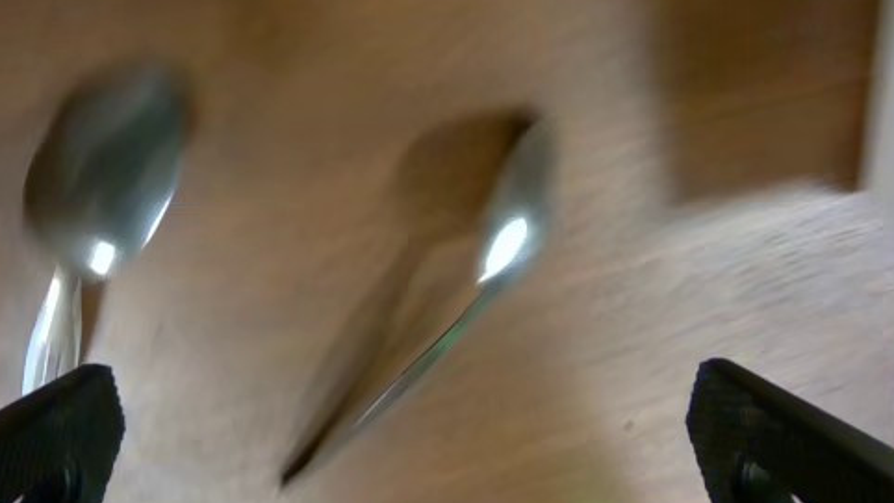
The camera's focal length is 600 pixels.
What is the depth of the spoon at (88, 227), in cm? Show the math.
Actual span ≈ 2.8 cm
Edges: (25, 194), (136, 253)
Span in the image = √((136 − 25)² + (253 − 194)²) = 126 px
Distance from the camera = focal length × actual span ÷ span in the image = 600 × 2.8 ÷ 126 = 13.3 cm
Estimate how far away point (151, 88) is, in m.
0.13
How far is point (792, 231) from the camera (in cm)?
17.6
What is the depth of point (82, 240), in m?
0.13
